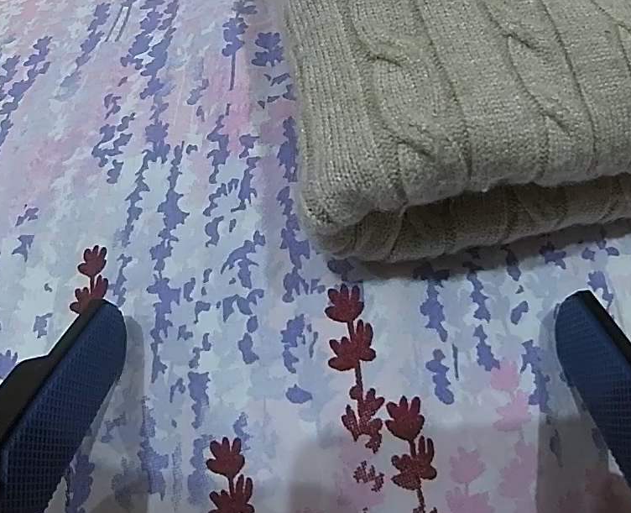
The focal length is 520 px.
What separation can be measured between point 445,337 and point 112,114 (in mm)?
110

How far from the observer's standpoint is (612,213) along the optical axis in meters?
0.107

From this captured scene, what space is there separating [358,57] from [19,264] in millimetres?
101

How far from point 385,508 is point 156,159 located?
0.332 ft

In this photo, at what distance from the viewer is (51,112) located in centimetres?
14.4

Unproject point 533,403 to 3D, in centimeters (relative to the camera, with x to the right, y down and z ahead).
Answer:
(4.4, 3.2, 9.9)

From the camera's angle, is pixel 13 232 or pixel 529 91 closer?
pixel 529 91

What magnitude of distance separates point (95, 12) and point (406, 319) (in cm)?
15.2

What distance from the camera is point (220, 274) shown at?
0.384 ft

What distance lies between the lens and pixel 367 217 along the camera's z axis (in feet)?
0.310

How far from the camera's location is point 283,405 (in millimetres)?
103

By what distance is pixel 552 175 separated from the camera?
88mm

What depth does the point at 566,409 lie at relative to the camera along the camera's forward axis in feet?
0.321

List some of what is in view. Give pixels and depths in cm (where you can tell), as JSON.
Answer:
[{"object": "beige cable-knit sweater", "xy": [554, 13]}, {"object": "flowered bed sheet", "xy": [92, 130], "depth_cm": 13.9}]

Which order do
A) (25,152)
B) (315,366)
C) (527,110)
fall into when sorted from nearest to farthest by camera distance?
(527,110) < (315,366) < (25,152)

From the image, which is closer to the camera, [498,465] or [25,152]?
[498,465]

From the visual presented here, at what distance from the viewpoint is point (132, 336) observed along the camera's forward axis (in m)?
0.113

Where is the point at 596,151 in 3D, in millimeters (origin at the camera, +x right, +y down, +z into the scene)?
(53, -18, 86)
